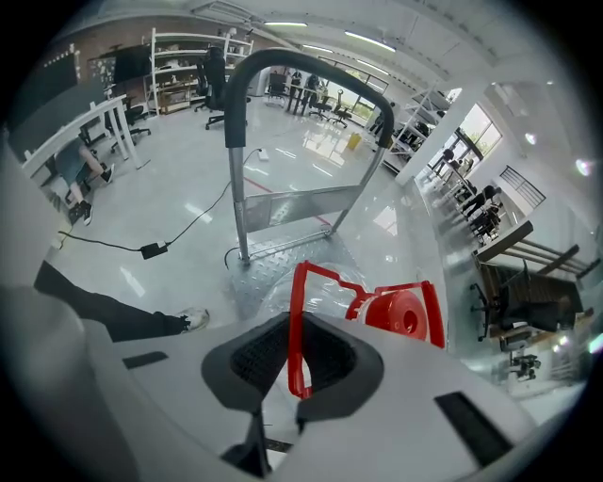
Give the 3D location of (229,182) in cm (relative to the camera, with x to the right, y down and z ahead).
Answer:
(-57.8, -51.1, 106.5)

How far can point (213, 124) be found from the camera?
158.1 centimetres

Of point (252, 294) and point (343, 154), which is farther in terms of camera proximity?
point (343, 154)

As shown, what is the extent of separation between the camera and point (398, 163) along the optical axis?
252.1cm

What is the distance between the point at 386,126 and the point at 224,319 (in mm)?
1038

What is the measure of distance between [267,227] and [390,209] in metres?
1.82

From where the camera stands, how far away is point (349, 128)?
372.8 centimetres

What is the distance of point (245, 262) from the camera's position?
22.67 inches

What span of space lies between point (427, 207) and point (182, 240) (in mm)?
2571

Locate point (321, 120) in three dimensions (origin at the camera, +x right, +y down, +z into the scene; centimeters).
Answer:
(64.0, -340.7, 320.8)

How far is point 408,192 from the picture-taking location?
200.1 cm

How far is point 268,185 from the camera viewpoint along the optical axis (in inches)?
46.00

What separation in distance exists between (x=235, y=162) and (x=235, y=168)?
1.5cm

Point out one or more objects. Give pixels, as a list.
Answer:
- red handle (296, 320)

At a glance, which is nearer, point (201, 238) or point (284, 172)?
point (201, 238)

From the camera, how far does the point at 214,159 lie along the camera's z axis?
1.17 metres

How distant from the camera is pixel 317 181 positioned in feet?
4.71

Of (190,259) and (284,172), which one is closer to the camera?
(190,259)
